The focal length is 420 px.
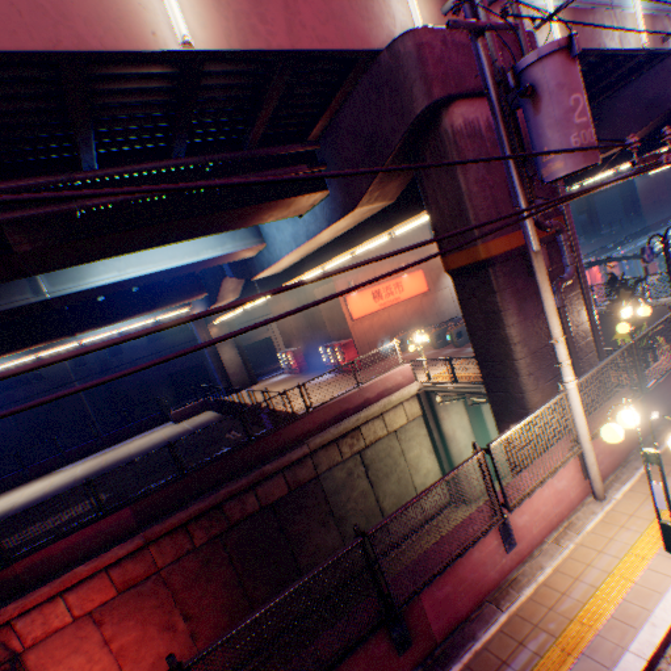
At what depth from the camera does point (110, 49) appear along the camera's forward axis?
21.4 feet

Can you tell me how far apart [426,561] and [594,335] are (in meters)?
7.51

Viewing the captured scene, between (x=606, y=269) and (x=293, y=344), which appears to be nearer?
(x=293, y=344)

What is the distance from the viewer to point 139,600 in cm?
1320

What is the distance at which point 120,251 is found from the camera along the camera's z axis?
1089 cm

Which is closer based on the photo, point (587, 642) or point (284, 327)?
point (587, 642)

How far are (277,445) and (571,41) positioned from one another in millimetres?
14088

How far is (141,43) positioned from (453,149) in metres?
5.59

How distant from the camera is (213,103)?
360 inches

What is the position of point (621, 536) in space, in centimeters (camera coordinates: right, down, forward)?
(459, 323, 617)

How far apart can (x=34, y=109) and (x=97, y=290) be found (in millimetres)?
8076

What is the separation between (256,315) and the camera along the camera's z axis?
4975cm

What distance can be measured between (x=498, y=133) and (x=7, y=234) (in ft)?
29.6

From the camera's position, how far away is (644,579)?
209 inches

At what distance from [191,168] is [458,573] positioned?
32.7 feet

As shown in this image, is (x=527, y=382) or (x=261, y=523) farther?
(x=261, y=523)

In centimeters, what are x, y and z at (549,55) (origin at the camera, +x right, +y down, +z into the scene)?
(278, -359, 549)

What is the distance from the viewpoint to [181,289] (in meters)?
26.0

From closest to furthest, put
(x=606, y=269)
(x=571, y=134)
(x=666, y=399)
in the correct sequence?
1. (x=571, y=134)
2. (x=666, y=399)
3. (x=606, y=269)

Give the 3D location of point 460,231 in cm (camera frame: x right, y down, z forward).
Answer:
(100, -82, 335)

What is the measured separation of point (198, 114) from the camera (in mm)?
9361

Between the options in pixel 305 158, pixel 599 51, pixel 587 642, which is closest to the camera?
pixel 587 642

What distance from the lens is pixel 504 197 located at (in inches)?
356
